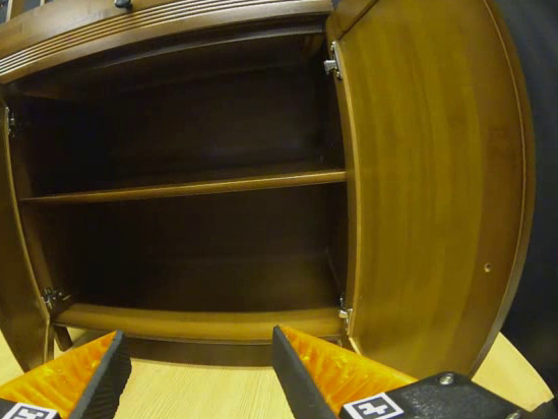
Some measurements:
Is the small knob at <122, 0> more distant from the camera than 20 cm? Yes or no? yes
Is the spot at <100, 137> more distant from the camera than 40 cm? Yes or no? yes
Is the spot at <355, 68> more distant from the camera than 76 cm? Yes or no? no
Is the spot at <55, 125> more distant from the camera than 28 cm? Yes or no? yes
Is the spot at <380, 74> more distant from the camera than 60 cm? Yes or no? no
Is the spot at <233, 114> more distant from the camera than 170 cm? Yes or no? no
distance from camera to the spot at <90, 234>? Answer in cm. 73.3 cm
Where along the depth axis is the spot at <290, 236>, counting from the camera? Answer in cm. 89.8 cm
